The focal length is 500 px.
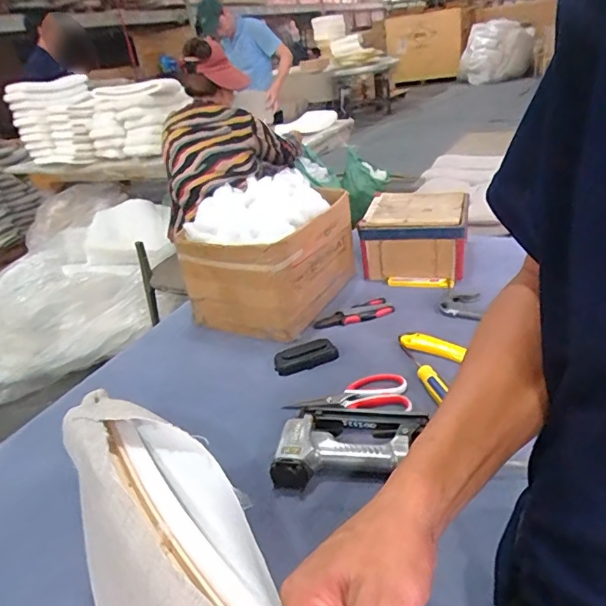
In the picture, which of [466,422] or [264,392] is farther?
[264,392]

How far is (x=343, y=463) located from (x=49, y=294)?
1.931 m

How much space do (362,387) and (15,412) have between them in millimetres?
2080

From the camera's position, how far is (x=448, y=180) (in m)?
2.221

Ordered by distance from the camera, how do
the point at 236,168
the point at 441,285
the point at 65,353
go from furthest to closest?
1. the point at 65,353
2. the point at 236,168
3. the point at 441,285

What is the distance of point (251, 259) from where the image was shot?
2.796 feet

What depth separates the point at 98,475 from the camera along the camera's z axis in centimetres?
38.6

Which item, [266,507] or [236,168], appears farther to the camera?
[236,168]

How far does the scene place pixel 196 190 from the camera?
2024 mm

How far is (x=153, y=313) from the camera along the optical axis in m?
2.156

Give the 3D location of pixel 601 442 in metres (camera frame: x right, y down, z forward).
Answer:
(0.161, 0.075, 0.270)

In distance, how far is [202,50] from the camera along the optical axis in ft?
6.128

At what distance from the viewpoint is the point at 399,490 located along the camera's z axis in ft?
0.962

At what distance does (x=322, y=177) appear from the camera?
2488 mm

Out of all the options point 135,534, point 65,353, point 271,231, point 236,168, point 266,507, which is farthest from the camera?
point 65,353

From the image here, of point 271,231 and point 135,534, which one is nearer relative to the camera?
point 135,534

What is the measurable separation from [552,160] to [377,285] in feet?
2.558

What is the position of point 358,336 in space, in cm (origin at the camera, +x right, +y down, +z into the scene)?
(10.1, 6.2, 91.3)

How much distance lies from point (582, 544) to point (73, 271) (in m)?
2.459

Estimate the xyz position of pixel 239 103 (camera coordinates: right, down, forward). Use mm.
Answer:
(-332, -1036, 2594)

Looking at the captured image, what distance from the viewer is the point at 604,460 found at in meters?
0.269

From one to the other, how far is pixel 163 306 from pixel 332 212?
1411mm

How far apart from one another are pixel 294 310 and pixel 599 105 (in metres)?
0.696
